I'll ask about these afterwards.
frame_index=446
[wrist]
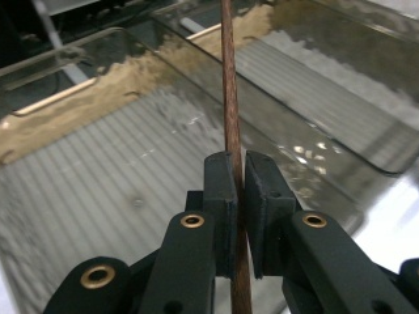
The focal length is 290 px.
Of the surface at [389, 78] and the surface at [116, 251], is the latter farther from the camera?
No
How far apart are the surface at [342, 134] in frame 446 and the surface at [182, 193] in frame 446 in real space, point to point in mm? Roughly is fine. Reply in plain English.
Measured point to point, the surface at [342, 134] in frame 446 and the surface at [182, 193] in frame 446 are 170 millimeters apart.
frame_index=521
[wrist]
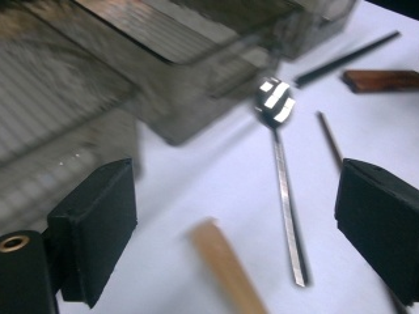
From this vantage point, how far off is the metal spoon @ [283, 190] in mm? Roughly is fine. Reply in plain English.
The image puts the metal spoon @ [283, 190] at a depth of 217 millimeters.
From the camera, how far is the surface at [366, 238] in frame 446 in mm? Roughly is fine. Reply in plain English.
The image puts the surface at [366, 238] in frame 446 at a depth of 216 millimeters.
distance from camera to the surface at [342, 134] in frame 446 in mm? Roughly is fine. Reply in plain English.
The image puts the surface at [342, 134] in frame 446 at a depth of 283 millimeters.
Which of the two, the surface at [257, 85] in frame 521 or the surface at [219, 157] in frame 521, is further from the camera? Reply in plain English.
Comparing the surface at [257, 85] in frame 521 with the surface at [219, 157] in frame 521, the object at greater depth is the surface at [257, 85] in frame 521.
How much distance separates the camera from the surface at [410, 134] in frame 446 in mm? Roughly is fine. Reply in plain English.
Measured from the camera, the surface at [410, 134] in frame 446 is 280 millimeters away.
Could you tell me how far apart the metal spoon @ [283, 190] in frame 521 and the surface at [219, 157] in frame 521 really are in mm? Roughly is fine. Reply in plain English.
Between the metal spoon @ [283, 190] in frame 521 and the surface at [219, 157] in frame 521, the distance is 56 millimeters.
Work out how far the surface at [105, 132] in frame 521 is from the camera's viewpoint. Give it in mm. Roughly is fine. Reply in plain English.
The surface at [105, 132] in frame 521 is at a depth of 153 millimeters.
